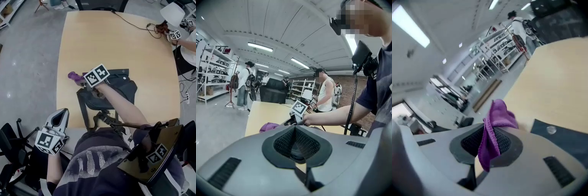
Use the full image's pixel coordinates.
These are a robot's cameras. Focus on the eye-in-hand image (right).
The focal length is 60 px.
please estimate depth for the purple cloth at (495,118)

10.4 centimetres

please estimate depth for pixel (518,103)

20.4 centimetres

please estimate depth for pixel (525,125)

13.8 centimetres

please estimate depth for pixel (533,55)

31.9 centimetres

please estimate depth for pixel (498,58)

238.5 centimetres

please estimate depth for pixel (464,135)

6.2 centimetres

